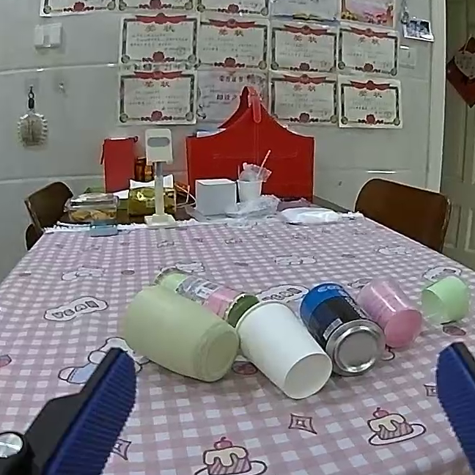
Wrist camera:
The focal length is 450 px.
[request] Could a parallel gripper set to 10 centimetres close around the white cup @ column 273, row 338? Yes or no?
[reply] yes
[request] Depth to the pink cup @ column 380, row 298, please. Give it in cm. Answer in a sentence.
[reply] The camera sees the pink cup @ column 380, row 298 at a depth of 52.1 centimetres.
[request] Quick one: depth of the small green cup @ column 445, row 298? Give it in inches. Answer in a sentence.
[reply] From the lens, the small green cup @ column 445, row 298 is about 21.7 inches away.
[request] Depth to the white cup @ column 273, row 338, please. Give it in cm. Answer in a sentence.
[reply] The camera is separated from the white cup @ column 273, row 338 by 42.0 centimetres.
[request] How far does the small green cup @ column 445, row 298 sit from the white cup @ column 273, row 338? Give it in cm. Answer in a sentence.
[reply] The small green cup @ column 445, row 298 lies at a distance from the white cup @ column 273, row 338 of about 25.2 centimetres.
